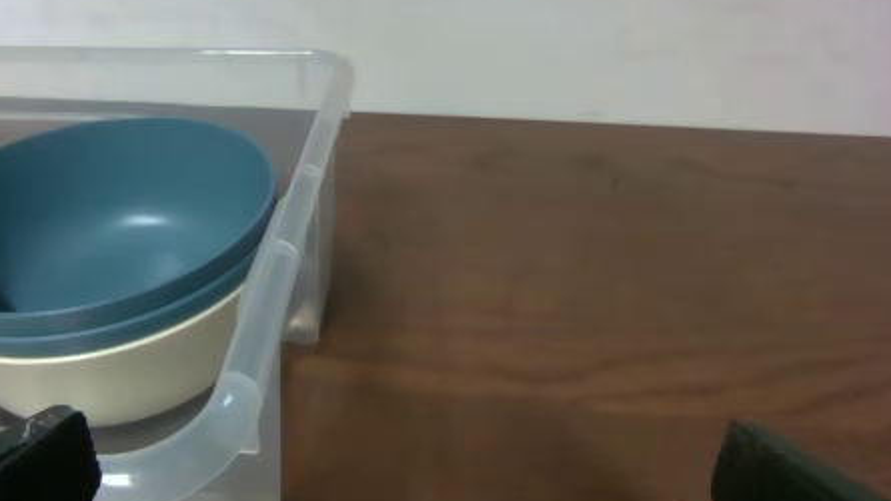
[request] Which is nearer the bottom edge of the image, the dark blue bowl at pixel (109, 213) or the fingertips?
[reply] the fingertips
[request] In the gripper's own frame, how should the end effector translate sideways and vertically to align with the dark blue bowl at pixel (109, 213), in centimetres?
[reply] left 16.1; down 7.0
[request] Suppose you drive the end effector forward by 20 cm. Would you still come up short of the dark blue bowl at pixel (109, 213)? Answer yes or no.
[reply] yes
